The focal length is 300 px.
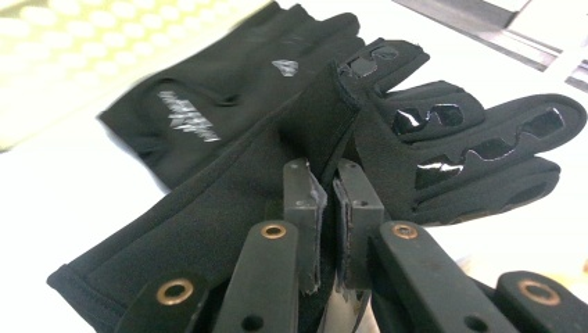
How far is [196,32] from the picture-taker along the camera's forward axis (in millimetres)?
251

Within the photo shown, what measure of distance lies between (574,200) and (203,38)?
29.1 centimetres

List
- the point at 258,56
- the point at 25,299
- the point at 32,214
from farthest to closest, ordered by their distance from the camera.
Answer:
the point at 258,56 > the point at 32,214 > the point at 25,299

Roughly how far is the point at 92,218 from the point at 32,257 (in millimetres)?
35

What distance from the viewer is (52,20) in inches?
6.91

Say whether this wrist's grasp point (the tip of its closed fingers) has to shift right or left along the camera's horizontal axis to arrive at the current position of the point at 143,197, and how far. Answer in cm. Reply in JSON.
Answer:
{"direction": "left", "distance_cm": 10.2}

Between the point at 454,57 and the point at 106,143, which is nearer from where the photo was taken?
the point at 106,143

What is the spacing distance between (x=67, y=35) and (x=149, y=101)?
6.0 centimetres

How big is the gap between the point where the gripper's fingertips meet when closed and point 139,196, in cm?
12.9

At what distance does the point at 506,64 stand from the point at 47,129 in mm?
359

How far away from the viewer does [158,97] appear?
0.20 meters

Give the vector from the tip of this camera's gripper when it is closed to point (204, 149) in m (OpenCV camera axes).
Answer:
(-0.065, -0.020, 0.079)

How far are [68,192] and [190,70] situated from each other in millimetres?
112

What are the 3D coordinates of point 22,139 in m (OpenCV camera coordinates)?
(-0.185, -0.019, 0.204)

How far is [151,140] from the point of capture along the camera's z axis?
0.20 m

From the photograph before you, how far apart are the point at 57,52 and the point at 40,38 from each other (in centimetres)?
1.1

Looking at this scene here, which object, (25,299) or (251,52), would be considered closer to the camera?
(25,299)

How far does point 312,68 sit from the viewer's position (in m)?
0.23

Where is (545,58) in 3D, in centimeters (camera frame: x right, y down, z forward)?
(21.8, -9.3, 25.7)

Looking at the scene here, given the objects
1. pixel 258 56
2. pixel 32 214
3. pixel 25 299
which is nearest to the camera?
pixel 25 299

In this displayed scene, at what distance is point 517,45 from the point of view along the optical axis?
0.871 ft

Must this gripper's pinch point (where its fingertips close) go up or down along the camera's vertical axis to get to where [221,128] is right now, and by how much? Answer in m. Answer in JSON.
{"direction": "up", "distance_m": 0.034}

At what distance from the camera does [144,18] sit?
8.40 inches

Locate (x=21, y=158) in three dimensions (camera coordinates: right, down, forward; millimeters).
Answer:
(-182, -6, 201)

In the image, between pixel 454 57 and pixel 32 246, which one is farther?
pixel 454 57

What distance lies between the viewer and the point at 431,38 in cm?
26.4

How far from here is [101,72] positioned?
0.21m
